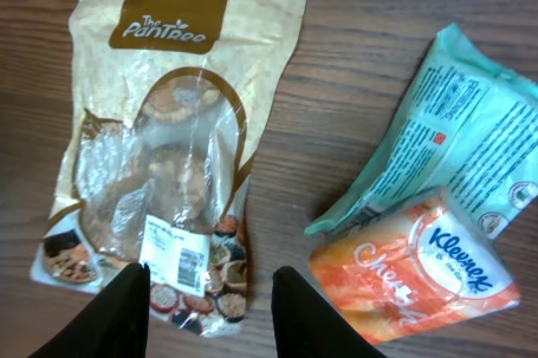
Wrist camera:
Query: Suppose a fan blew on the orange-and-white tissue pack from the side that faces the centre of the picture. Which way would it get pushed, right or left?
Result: Right
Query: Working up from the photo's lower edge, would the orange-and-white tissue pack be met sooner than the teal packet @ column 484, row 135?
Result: Yes
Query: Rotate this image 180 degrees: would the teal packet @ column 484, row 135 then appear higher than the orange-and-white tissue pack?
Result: No
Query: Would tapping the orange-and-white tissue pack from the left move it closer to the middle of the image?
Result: No
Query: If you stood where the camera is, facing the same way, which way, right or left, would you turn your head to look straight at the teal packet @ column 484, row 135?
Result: Right
